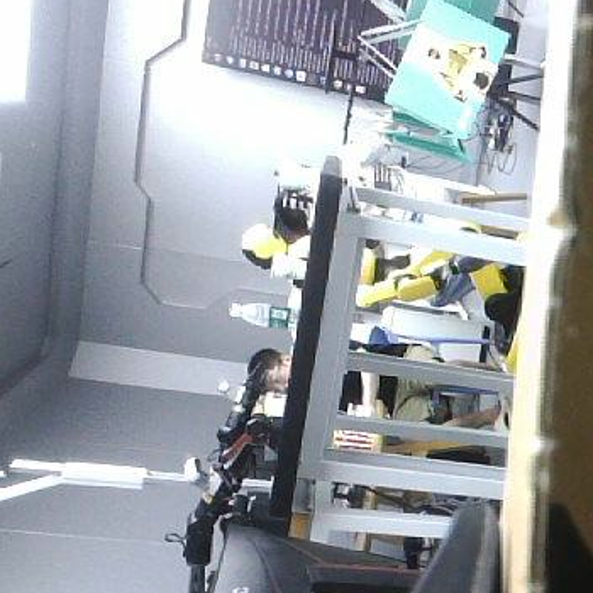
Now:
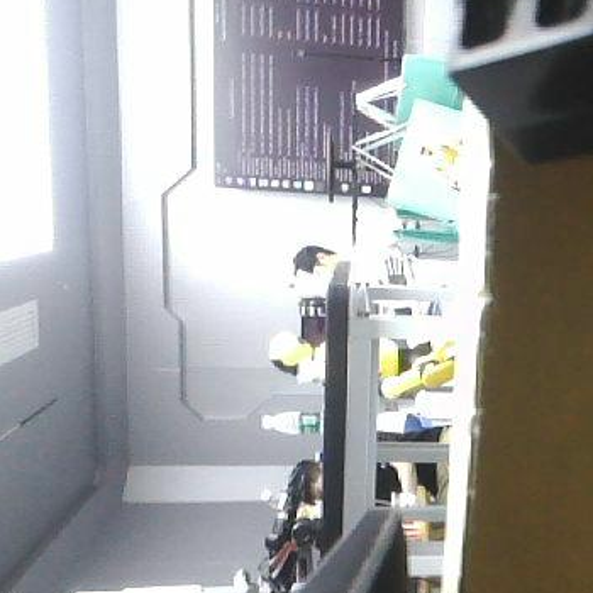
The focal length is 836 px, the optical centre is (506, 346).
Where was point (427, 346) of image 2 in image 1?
[406, 259]
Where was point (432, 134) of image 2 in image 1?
[442, 36]
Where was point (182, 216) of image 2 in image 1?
[163, 88]
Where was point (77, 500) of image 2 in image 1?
[23, 367]
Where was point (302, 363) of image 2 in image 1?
[276, 256]
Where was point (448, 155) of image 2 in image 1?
[455, 60]
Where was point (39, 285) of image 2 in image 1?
[8, 138]
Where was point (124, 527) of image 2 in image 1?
[69, 401]
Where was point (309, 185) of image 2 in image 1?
[301, 75]
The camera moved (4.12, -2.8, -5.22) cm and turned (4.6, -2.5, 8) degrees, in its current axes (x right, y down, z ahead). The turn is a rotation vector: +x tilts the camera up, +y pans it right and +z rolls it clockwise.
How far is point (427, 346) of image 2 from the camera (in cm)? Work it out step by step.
Same point in image 1: (406, 259)
Lens distortion: small
With the camera's turn undone = (406, 259) rotated by (-4.6, 2.5, -8) degrees = (437, 339)
Disparity in x = 437 − 427 = 10 px
Pixels from centre = 437 − 506 = -69 px
Depth = (focal length × move right − pixels from centre × move ahead) ÷ disparity = (836 × 4.12 − (-69) × (-5.22)) ÷ 10 = (3444.32 − 360.18) ÷ 10 = 3084.14 ÷ 10 = 308.4 cm
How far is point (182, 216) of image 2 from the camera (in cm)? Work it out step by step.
Same point in image 1: (163, 88)
Lens distortion: small
With the camera's turn undone = (163, 88) rotated by (-4.6, 2.5, -8) degrees = (184, 209)
Disparity in y = 209 − 216 = -7 px, too small to triangulate
Estimated depth ≈ 484.6 cm
